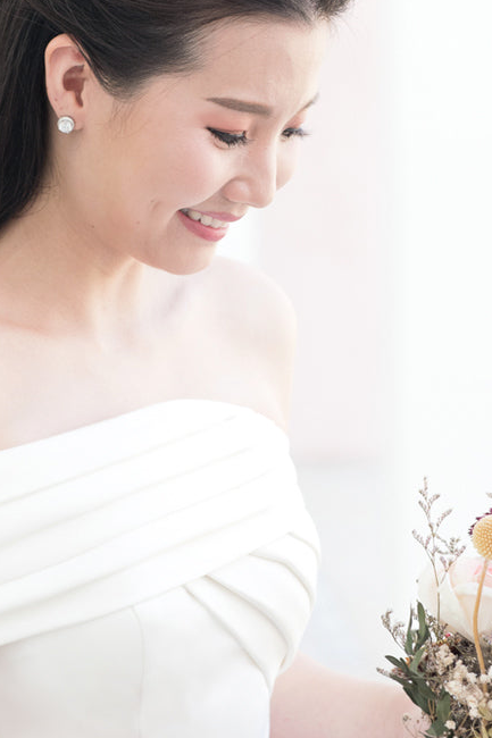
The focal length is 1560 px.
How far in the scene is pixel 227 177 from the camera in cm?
130

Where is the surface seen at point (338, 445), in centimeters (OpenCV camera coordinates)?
(39, 33, 672)

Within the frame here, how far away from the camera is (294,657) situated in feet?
5.02

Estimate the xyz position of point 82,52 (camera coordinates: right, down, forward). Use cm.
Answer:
(-14, -27, 130)

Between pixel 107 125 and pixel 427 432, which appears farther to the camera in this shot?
pixel 427 432

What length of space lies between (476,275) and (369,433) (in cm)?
292

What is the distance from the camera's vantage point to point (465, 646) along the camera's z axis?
3.98 ft

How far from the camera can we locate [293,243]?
21.3 feet

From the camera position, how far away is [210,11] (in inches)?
48.6

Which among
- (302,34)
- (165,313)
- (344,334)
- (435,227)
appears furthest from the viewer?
(344,334)

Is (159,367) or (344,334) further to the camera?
(344,334)

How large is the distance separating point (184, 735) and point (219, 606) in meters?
0.11

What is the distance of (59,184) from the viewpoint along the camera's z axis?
1382 mm

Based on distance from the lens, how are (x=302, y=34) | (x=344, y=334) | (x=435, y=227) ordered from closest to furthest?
(x=302, y=34), (x=435, y=227), (x=344, y=334)

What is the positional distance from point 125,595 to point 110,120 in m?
0.40

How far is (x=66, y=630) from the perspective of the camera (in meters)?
1.28

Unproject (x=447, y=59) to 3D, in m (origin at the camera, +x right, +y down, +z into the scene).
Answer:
(0.48, -0.75, 3.75)

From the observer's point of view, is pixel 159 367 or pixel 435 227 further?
pixel 435 227

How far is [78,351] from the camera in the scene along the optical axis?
54.3 inches

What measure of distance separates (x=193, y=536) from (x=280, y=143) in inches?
13.5

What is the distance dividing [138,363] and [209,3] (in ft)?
1.17

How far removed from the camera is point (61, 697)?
51.0 inches

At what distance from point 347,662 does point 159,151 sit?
329 centimetres
